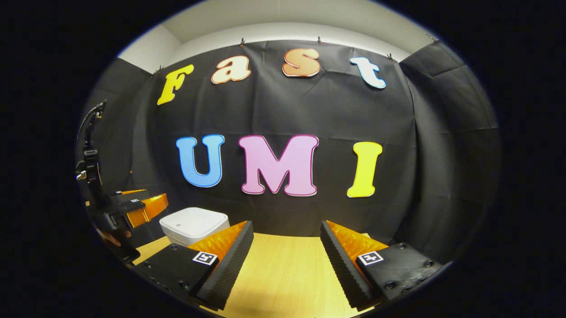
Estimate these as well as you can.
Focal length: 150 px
How far into the scene is the point at (292,58), counting from the camera (metres)? Just the number.
Answer: 0.591
Distance between the point at (309,268) and the point at (295,98) please
Measure in metres. Just the number.
Answer: 0.854
By how much does the camera's distance to the point at (386,128) exceed its distance to the point at (309,268) (metres)? Just the number.
Answer: 0.152
What distance separates the point at (295,98) from the camera (metres)? Just the number.
Answer: 0.602
